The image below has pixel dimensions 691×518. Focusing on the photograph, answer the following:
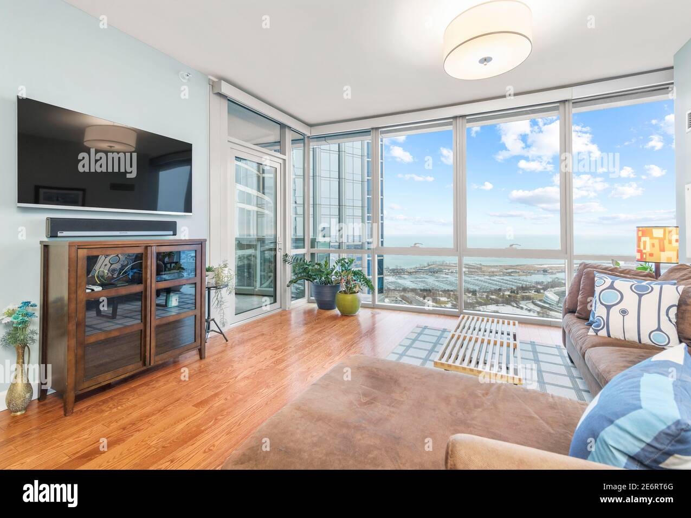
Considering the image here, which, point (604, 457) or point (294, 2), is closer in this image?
point (604, 457)

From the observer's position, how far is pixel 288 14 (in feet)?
8.16

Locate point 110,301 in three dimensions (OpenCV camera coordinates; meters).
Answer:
(-1.63, 0.29, 2.19)

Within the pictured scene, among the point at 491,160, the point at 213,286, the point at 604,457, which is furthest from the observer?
the point at 491,160

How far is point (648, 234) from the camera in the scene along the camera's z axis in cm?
261

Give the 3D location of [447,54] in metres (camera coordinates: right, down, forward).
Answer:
(0.79, -1.57, 2.41)

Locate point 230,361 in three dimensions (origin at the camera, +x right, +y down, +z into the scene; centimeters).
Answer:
(-103, 92, 281)

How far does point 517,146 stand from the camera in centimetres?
405

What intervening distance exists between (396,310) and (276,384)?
9.00 ft

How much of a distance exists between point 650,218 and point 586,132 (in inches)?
47.5

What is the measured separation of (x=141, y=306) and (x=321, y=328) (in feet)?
6.48

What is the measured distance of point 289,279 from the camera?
484 centimetres

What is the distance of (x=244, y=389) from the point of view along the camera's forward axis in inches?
90.6

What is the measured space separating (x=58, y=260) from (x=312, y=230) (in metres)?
3.52

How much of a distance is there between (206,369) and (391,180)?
141 inches

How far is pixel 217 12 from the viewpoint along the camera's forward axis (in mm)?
2449

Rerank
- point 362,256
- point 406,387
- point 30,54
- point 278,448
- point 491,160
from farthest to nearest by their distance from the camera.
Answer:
point 362,256
point 491,160
point 30,54
point 406,387
point 278,448

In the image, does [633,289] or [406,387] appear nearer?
[406,387]

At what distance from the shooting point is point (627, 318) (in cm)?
206

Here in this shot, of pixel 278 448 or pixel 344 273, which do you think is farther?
pixel 344 273

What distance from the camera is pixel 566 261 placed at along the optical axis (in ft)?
12.6

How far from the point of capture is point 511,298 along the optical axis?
13.7ft

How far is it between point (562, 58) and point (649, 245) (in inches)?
76.6
